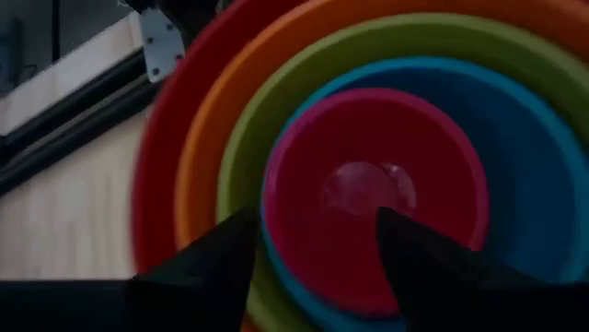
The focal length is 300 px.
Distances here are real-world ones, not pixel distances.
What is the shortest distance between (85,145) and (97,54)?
0.12 metres

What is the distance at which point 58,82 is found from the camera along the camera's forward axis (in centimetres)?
38.4

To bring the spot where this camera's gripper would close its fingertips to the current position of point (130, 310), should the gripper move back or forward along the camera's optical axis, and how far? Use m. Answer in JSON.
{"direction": "back", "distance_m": 0.074}

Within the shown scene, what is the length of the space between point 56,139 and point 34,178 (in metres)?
0.07

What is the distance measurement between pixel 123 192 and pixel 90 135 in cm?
8.8

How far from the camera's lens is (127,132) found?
1.079ft

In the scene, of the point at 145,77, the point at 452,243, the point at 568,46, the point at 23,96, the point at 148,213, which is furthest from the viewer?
the point at 23,96

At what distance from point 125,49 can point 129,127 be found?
100 mm

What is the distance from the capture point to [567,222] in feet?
0.37

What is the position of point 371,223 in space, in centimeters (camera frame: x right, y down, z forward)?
(3.9, 2.8, 15.5)

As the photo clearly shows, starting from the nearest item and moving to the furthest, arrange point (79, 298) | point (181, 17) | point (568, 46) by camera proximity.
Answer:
1. point (79, 298)
2. point (568, 46)
3. point (181, 17)

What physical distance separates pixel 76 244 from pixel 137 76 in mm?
189

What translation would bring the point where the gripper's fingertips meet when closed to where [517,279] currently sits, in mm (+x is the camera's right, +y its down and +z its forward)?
(34, 3, -51)

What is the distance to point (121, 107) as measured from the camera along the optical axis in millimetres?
320

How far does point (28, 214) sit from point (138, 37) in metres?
0.24

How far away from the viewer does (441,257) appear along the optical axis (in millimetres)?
69

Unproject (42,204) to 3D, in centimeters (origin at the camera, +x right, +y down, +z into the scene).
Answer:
(-29.2, 4.1, 33.9)

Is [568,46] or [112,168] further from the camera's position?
[112,168]

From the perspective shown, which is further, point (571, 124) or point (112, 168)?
point (112, 168)

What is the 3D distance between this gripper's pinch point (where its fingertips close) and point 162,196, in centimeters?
9.9

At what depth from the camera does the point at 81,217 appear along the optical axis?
0.31m

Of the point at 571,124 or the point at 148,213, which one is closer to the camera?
the point at 571,124

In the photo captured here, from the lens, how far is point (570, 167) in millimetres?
112

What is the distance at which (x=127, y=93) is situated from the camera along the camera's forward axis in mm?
320

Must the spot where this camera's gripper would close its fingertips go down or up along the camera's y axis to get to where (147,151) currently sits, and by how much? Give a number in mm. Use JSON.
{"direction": "up", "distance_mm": 28}

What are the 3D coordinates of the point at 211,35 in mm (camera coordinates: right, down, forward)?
(-51, -79, 176)

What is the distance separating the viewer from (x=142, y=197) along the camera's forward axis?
155 mm
